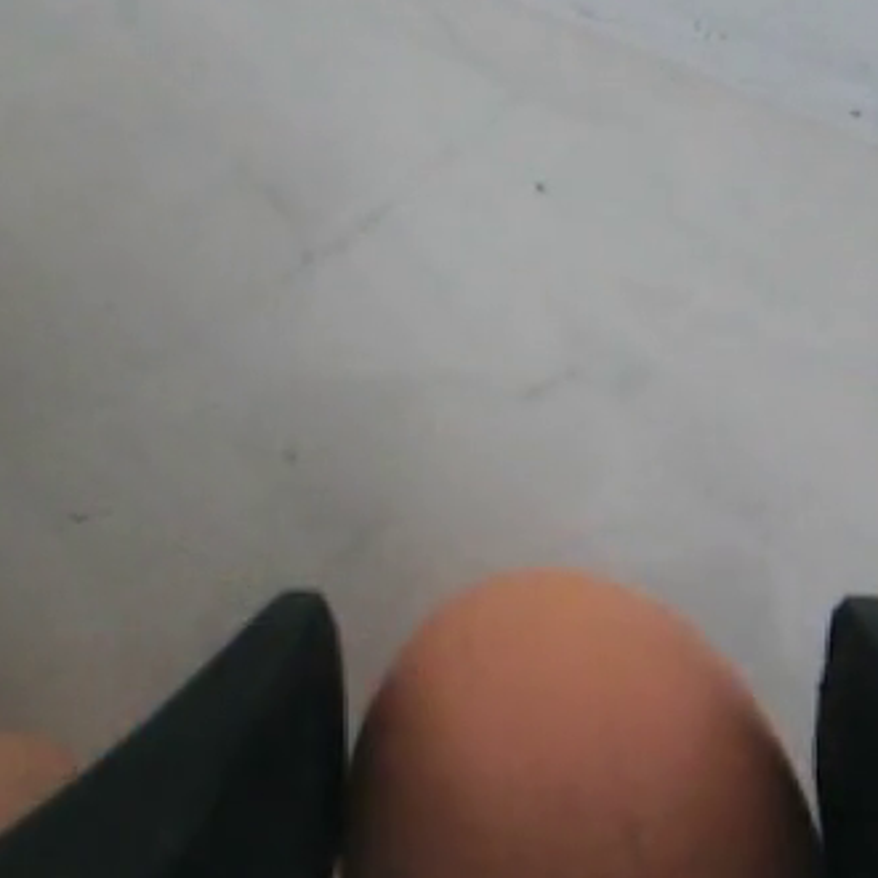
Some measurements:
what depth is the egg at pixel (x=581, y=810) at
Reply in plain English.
10.2 cm.
